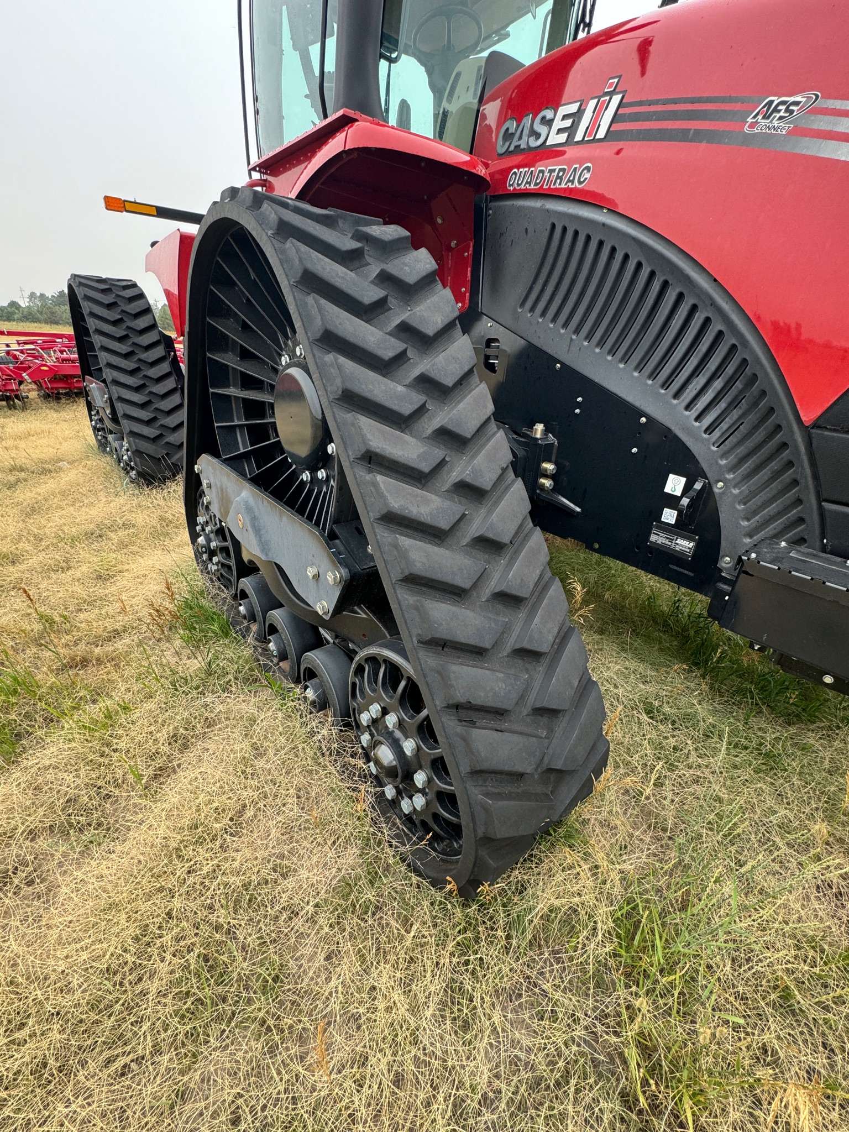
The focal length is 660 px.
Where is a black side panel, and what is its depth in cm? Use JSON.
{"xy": [658, 352], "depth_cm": 185.2}
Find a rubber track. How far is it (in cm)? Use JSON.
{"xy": [445, 523], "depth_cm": 145.2}
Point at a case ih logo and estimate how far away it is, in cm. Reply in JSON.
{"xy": [562, 122], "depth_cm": 193.0}
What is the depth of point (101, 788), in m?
2.005
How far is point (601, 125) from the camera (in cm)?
183.6
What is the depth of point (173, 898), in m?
1.639
